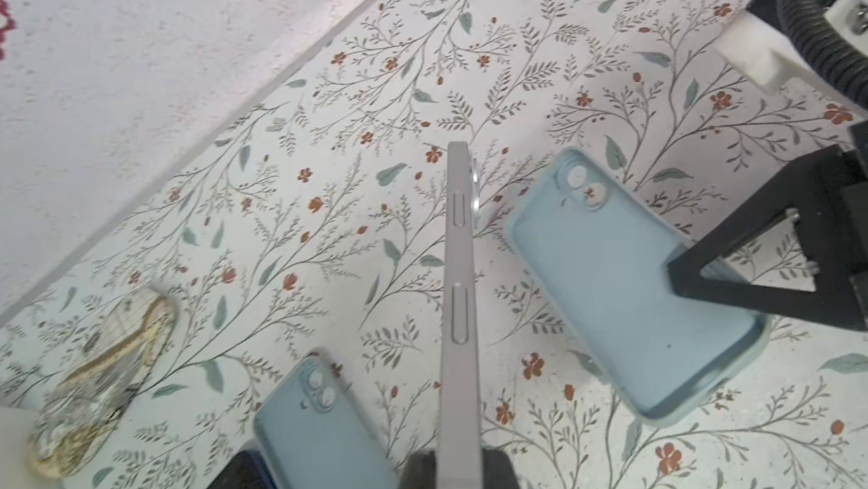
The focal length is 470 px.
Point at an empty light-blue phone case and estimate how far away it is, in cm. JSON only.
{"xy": [618, 286], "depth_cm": 25.6}
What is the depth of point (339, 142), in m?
0.492
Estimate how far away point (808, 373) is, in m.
0.281
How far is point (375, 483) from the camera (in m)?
0.330
